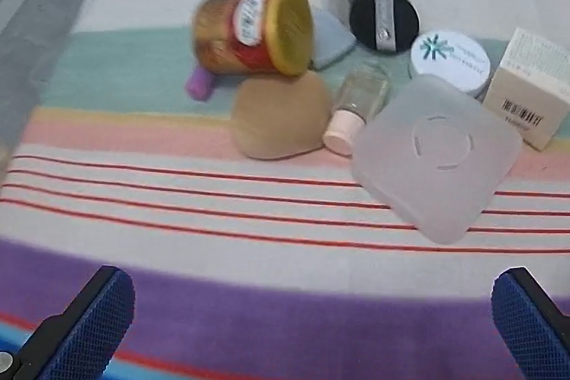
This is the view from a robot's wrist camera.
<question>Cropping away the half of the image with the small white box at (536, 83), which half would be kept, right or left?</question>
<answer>left</answer>
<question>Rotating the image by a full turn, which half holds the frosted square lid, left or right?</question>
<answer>right</answer>
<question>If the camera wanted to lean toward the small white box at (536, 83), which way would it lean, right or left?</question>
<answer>right</answer>
